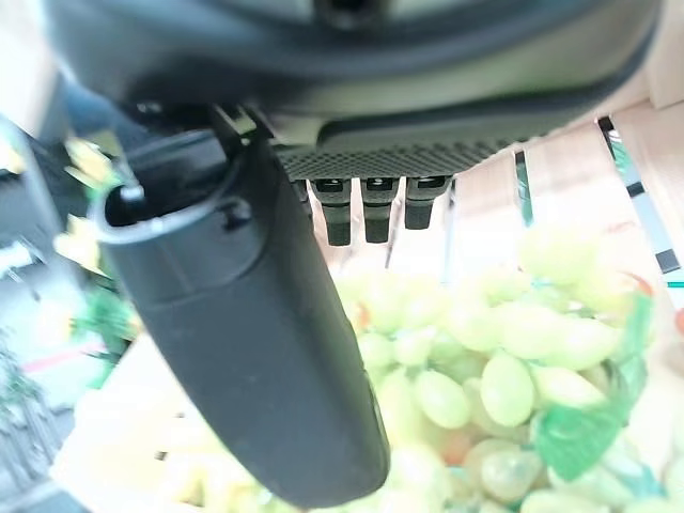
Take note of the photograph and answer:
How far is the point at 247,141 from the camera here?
0.056 m

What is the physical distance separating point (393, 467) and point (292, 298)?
4.15 inches

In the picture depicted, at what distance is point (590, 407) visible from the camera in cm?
12.5

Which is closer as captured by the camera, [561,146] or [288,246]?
[288,246]

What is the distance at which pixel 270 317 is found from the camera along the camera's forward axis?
0.205ft

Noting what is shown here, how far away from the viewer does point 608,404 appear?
0.125m

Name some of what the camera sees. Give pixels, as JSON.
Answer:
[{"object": "pale green fruit", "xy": [507, 389]}]

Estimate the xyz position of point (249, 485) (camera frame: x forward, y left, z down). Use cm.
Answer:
(15.5, 4.4, 10.7)

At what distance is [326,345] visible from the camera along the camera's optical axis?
72mm

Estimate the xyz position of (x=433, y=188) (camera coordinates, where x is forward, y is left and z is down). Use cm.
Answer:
(12.2, -3.5, -3.0)

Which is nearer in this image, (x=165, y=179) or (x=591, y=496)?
(x=165, y=179)

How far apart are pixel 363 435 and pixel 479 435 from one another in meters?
0.072

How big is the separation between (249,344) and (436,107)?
0.056 metres

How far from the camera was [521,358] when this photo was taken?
13.8cm

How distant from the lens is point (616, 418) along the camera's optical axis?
0.124 m

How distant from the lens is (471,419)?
0.135 m

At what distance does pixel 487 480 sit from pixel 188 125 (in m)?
0.157
